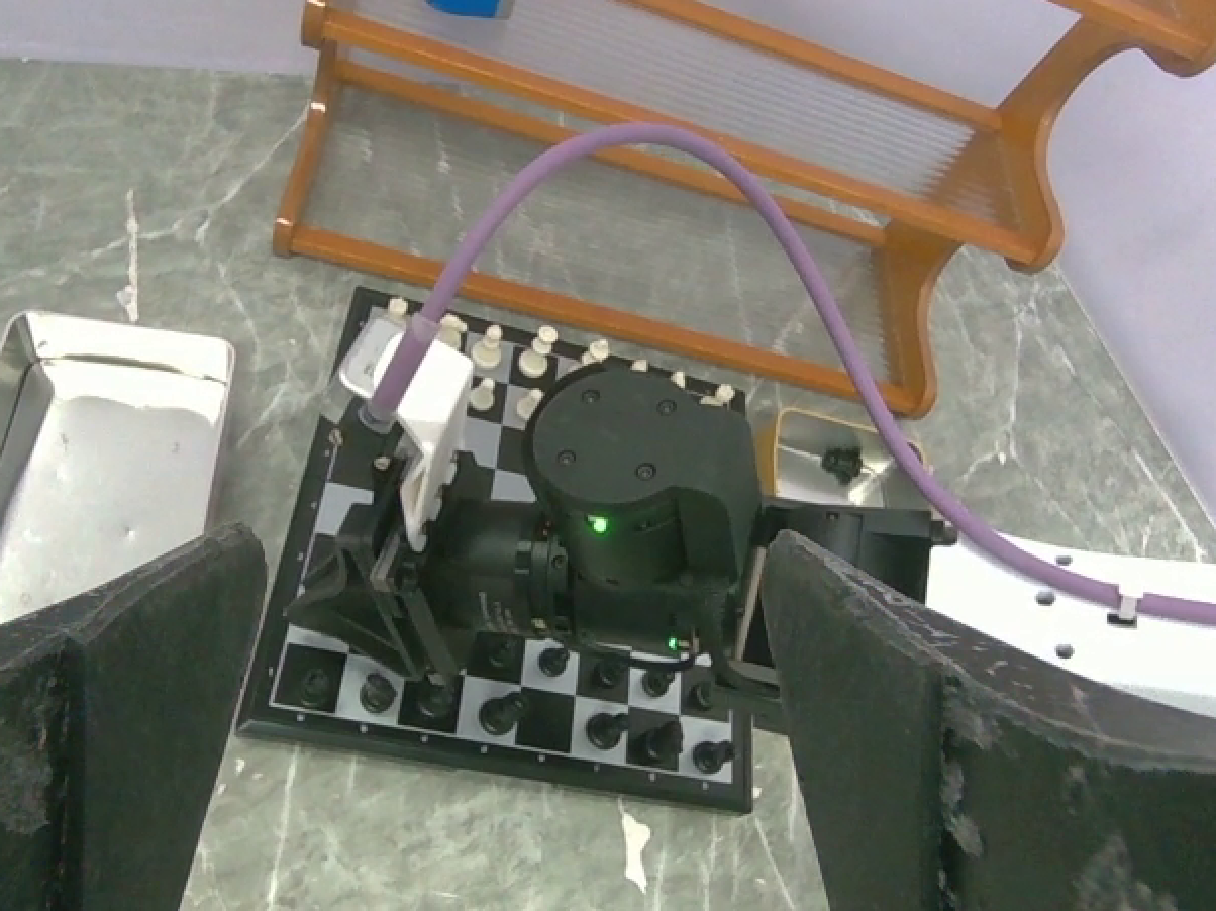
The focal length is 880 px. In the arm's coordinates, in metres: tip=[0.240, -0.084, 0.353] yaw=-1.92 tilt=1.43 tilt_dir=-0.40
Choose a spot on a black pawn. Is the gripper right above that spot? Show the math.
Black pawn: pixel (602, 730)
Where the gripper would land: (321, 805)
Offset right in the image ≈ 0.142 m
Offset up in the image ≈ 0.042 m
Image right, in the arm's axes = (cos(yaw), sin(yaw)) = (cos(-1.92), sin(-1.92)) = (-0.342, -0.940)
Image up, in the arm's axes = (-sin(yaw), cos(yaw)) = (0.940, -0.342)
Move = offset right × image right + offset up × image up = 0.142 × (-0.342, -0.940) + 0.042 × (0.940, -0.342) = (-0.009, -0.148) m
Goal = tip + move = (0.240, -0.084) + (-0.009, -0.148) = (0.231, -0.232) m
Distance to move = √((-0.009)² + (-0.148)²) = 0.148 m
Lined up (within 0.02 m)? 0.148 ≥ 0.02, so no
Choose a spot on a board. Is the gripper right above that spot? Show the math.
Board: pixel (318, 716)
Where the gripper would land: (321, 805)
Offset right in the image ≈ -0.009 m
Offset up in the image ≈ 0.039 m
Image right, in the arm's axes = (cos(yaw), sin(yaw)) = (cos(-1.92), sin(-1.92)) = (-0.342, -0.940)
Image up, in the arm's axes = (-sin(yaw), cos(yaw)) = (0.940, -0.342)
Move = offset right × image right + offset up × image up = -0.009 × (-0.342, -0.940) + 0.039 × (0.940, -0.342) = (0.040, -0.005) m
Goal = tip + move = (0.240, -0.084) + (0.040, -0.005) = (0.280, -0.089) m
Distance to move = √(0.040² + (-0.005)²) = 0.040 m
Lined up (within 0.02 m)? 0.040 ≥ 0.02, so no
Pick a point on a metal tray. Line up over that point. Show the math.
Metal tray: pixel (79, 493)
Where the gripper would land: (321, 805)
Offset right in the image ≈ -0.150 m
Offset up in the image ≈ 0.149 m
Image right, in the arm's axes = (cos(yaw), sin(yaw)) = (cos(-1.92), sin(-1.92)) = (-0.342, -0.940)
Image up, in the arm's axes = (-sin(yaw), cos(yaw)) = (0.940, -0.342)
Move = offset right × image right + offset up × image up = -0.150 × (-0.342, -0.940) + 0.149 × (0.940, -0.342) = (0.191, 0.090) m
Goal = tip + move = (0.240, -0.084) + (0.191, 0.090) = (0.431, 0.006) m
Distance to move = √(0.191² + 0.090²) = 0.211 m
Lined up to begin with (within 0.02 m)? 0.211 ≥ 0.02, so no
